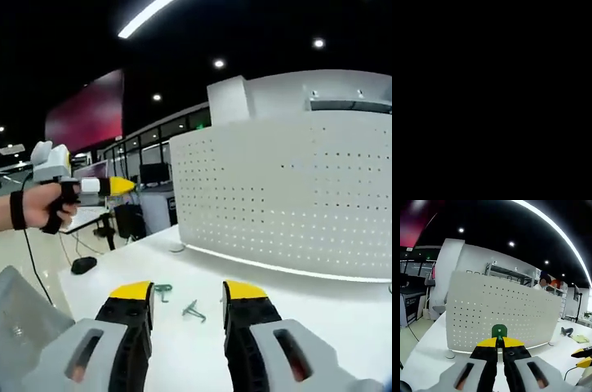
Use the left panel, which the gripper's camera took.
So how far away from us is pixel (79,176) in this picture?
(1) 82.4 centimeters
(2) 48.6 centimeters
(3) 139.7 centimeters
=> (1) 82.4 centimeters
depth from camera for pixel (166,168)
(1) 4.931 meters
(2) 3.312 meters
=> (2) 3.312 meters
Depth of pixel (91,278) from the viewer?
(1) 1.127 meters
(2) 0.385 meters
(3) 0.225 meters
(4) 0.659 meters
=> (2) 0.385 meters
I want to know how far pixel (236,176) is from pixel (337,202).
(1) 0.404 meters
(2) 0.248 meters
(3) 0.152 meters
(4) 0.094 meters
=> (2) 0.248 meters
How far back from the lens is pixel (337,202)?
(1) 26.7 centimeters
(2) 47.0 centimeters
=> (1) 26.7 centimeters
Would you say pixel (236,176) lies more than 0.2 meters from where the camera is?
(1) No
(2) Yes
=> (2) Yes
